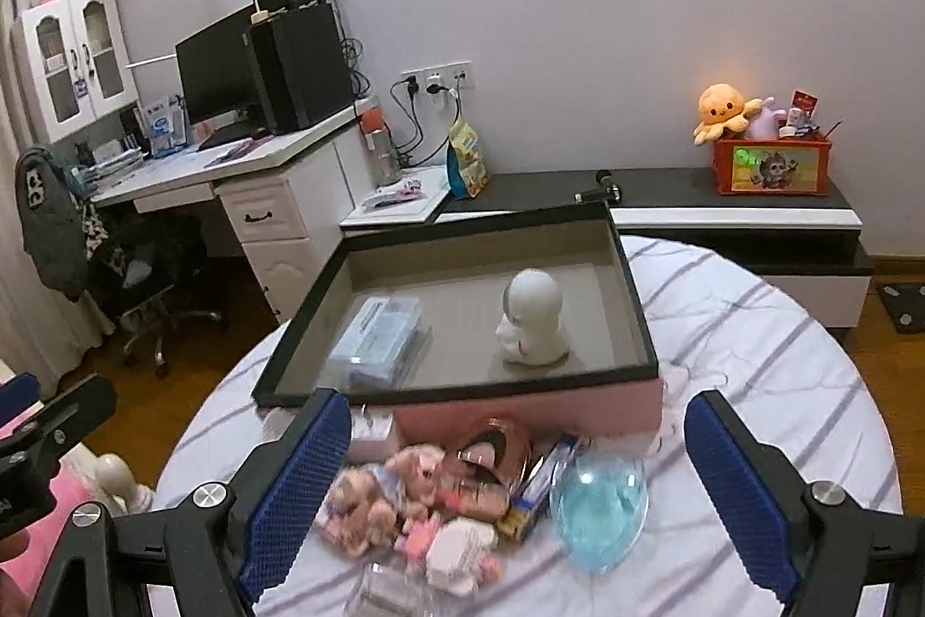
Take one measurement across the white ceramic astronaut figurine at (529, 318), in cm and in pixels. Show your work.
Physical size ≈ 7.0 cm
Edge pixels: (522, 271), (536, 365)
Apparent size = √((536 − 522)² + (365 − 271)²) = 95 px
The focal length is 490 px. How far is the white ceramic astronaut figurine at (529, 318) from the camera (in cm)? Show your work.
Distance = focal length × physical size / apparent size = 490 × 7.0 / 95 = 36.1 cm
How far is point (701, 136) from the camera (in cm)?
119.5
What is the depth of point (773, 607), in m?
0.17
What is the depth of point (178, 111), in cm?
176.0
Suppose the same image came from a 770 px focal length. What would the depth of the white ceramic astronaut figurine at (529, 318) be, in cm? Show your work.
Distance = focal length × physical size / apparent size = 770 × 7.0 / 95 = 56.7 cm
